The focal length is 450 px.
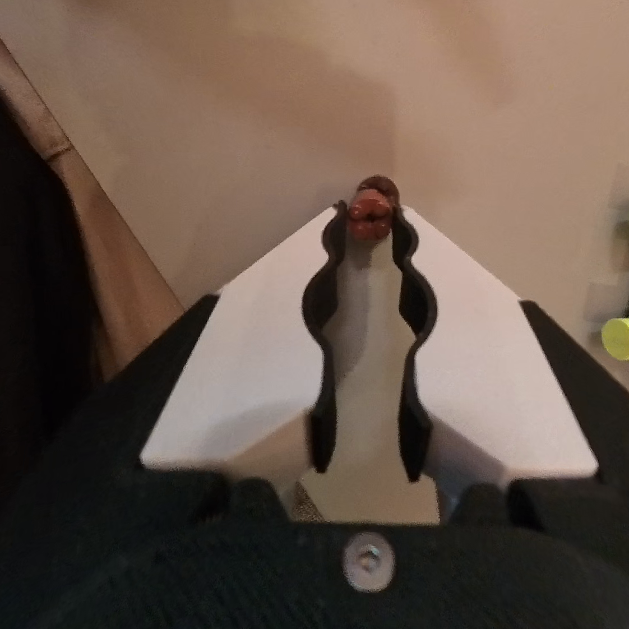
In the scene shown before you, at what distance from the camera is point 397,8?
0.13 m

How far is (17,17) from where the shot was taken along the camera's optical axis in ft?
0.47

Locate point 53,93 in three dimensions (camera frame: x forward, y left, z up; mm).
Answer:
(152, 85, 75)

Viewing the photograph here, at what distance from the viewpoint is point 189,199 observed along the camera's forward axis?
0.17m

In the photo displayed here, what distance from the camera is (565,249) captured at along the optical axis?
16.7 centimetres

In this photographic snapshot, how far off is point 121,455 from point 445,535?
46 mm

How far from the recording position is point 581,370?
75 millimetres

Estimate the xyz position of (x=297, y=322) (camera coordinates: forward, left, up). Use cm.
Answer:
(9.0, 0.2, 0.0)

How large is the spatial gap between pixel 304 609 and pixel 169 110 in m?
0.15

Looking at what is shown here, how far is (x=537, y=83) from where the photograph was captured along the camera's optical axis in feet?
0.46

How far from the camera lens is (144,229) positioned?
171 mm

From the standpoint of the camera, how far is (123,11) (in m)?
0.14

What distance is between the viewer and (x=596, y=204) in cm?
15.9

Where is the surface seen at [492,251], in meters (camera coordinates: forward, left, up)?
(0.169, -0.072, 0.027)
